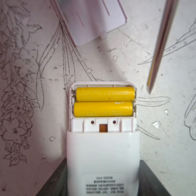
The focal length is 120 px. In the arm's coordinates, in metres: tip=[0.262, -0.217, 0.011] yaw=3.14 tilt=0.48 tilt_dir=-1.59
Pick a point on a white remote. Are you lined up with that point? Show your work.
White remote: at (102, 156)
Where the gripper would land: (102, 167)
Gap right in the picture ≈ 0.000 m
Gap up in the picture ≈ 0.015 m
Picture right, in the arm's axes = (cos(yaw), sin(yaw)) = (cos(3.14), sin(3.14)) = (-1.000, 0.002)
Picture up, in the arm's axes = (-sin(yaw), cos(yaw)) = (-0.002, -1.000)
Move = gap right · picture right + gap up · picture up = 0.000 · (-1.000, 0.002) + 0.015 · (-0.002, -1.000) = (0.000, -0.015) m
Target = tip + move = (0.262, -0.217) + (0.000, -0.015) = (0.262, -0.232) m
Length of the move = √(0.000² + (-0.015)²) = 0.015 m
Lined up (within 0.02 m)? 0.015 < 0.02, so yes
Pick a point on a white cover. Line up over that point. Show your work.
White cover: at (91, 19)
Where the gripper would land: (102, 167)
Gap right in the picture ≈ -0.008 m
Gap up in the picture ≈ 0.114 m
Picture right, in the arm's axes = (cos(yaw), sin(yaw)) = (cos(3.14), sin(3.14)) = (-1.000, 0.002)
Picture up, in the arm's axes = (-sin(yaw), cos(yaw)) = (-0.002, -1.000)
Move = gap right · picture right + gap up · picture up = -0.008 · (-1.000, 0.002) + 0.114 · (-0.002, -1.000) = (0.008, -0.114) m
Target = tip + move = (0.262, -0.217) + (0.008, -0.114) = (0.270, -0.331) m
Length of the move = √(0.008² + (-0.114)²) = 0.114 m
Lined up before moving (within 0.02 m)? 0.114 ≥ 0.02, so no
